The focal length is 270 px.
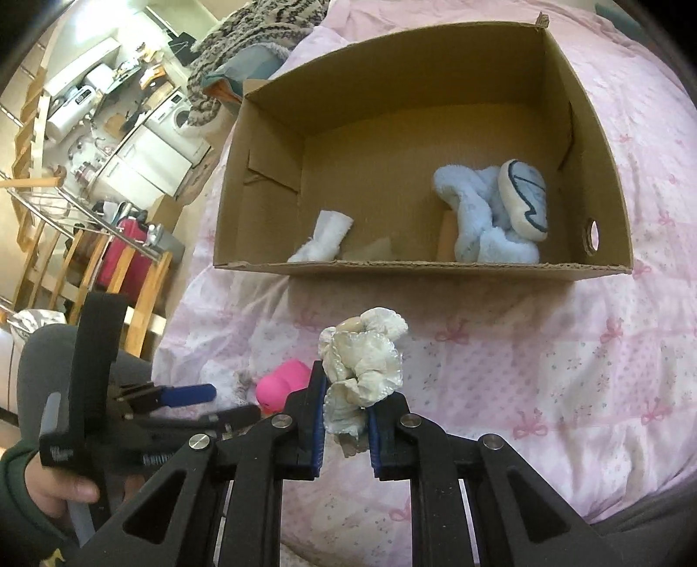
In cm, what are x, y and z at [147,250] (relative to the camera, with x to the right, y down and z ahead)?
(-114.6, -29.9, 121.4)

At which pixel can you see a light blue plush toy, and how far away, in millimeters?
[484, 218], 161 millimeters

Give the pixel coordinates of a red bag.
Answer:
(114,256)

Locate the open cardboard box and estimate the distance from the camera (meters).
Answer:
[436,266], 0.128 meters

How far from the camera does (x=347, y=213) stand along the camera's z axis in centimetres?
25.8

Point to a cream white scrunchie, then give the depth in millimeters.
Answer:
[364,362], 94 millimeters

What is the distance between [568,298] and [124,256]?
74.52 inches

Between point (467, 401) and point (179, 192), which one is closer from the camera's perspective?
point (467, 401)

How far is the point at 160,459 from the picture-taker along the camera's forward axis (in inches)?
4.09

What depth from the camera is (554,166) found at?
0.158 metres

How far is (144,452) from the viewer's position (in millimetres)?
97

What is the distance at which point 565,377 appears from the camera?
0.427 feet

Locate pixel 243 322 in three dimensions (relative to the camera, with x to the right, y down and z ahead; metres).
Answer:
(-0.113, 0.022, 0.278)

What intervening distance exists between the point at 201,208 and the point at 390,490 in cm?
202.5

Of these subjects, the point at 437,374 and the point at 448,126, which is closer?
the point at 437,374

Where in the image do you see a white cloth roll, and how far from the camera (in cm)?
(327, 236), 24.9 cm

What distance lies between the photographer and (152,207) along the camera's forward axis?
174.4cm

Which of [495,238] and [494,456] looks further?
[495,238]

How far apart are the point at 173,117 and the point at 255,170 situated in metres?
2.936

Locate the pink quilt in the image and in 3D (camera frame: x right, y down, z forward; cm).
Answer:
[545,371], at (13.4, 4.6, 14.1)

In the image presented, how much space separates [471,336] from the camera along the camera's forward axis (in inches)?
6.91

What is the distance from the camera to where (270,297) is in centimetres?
27.4

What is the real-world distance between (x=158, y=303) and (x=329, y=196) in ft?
5.315
